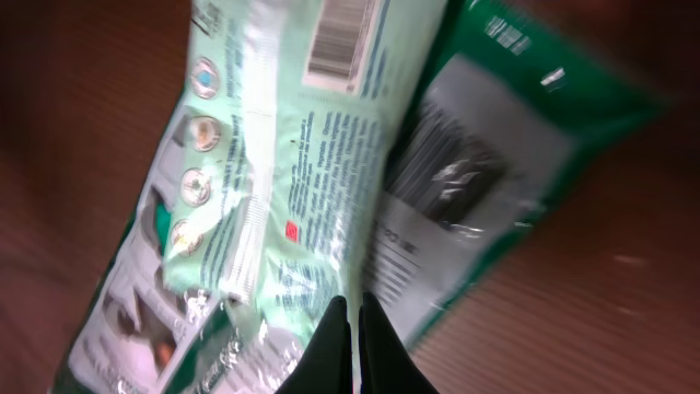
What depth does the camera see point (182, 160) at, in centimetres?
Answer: The camera is 12.7 centimetres from point (182, 160).
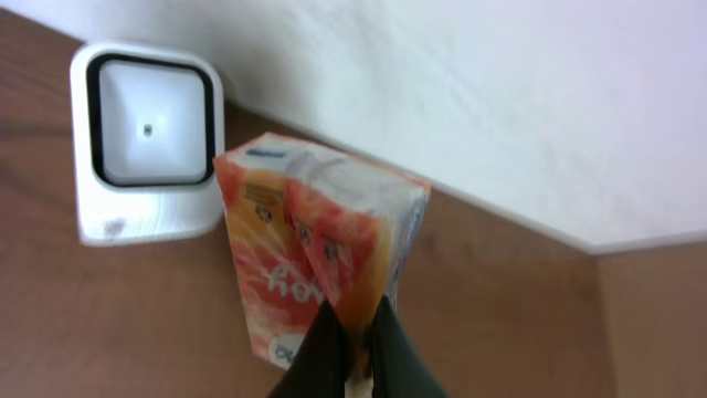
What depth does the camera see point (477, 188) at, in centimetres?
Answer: The camera is 47.8 centimetres from point (477, 188).
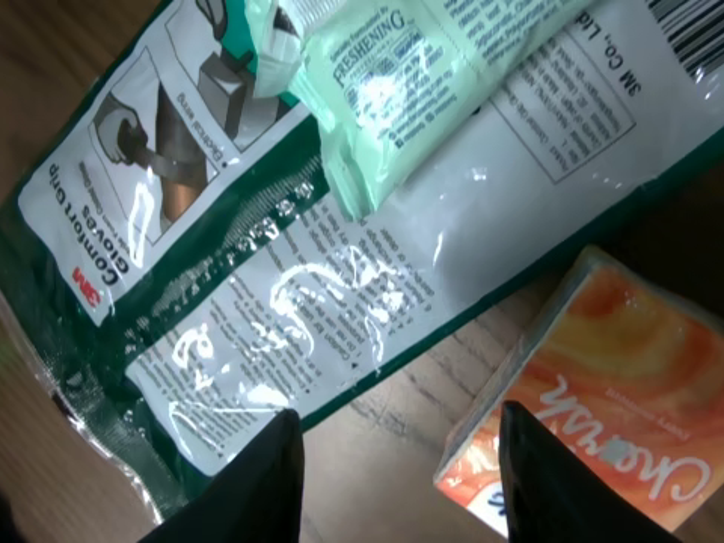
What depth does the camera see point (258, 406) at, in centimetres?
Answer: The camera is 16.6 centimetres from point (258, 406).
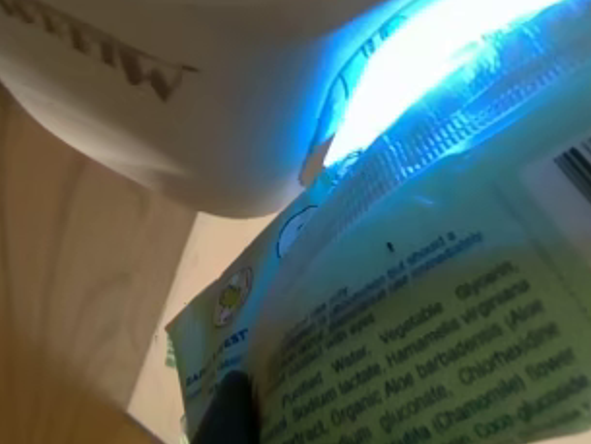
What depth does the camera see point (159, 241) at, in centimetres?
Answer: The camera is 36.9 centimetres from point (159, 241).
